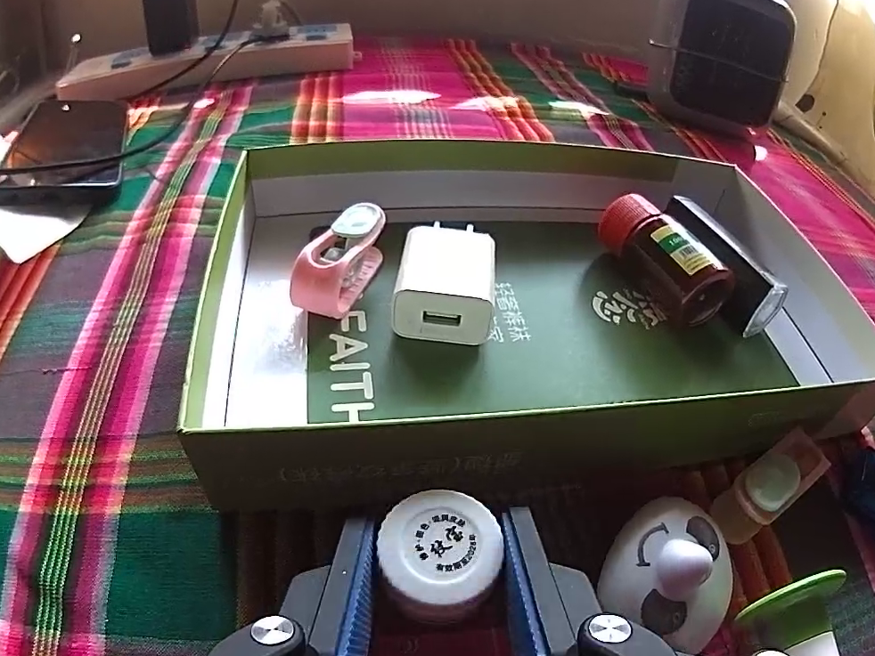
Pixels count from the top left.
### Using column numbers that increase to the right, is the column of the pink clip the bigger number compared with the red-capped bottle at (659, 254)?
no

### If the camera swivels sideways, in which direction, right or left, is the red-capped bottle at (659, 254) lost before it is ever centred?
left

